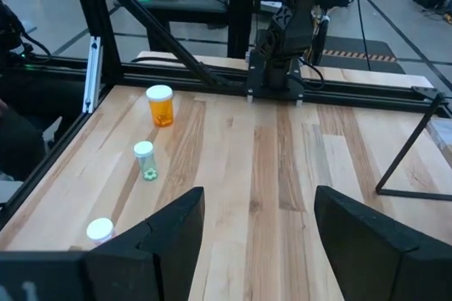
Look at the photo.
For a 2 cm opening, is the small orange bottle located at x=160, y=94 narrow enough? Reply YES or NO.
NO
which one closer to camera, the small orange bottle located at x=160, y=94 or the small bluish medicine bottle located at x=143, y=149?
Depth-wise, of the small orange bottle located at x=160, y=94 and the small bluish medicine bottle located at x=143, y=149, the nearer is the small bluish medicine bottle.
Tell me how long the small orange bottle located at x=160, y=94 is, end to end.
Lengthwise, the small orange bottle located at x=160, y=94 comes in at around 0.076 m.
